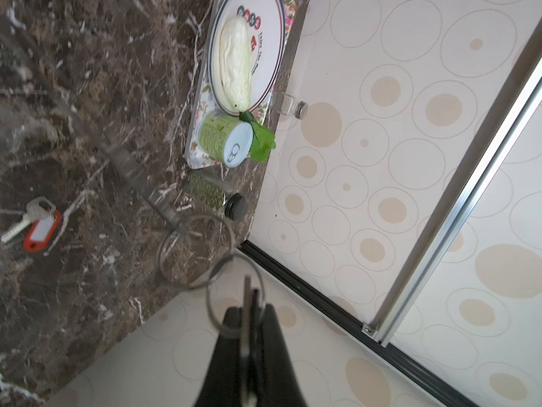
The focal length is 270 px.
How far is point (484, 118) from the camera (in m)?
0.489
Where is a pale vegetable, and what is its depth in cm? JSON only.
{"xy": [236, 35], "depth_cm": 36.6}
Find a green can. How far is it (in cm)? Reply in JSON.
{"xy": [225, 135], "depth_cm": 41.4}
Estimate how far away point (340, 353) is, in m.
0.664
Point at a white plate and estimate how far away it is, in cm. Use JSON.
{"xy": [252, 0], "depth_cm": 41.0}
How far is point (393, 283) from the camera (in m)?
0.648
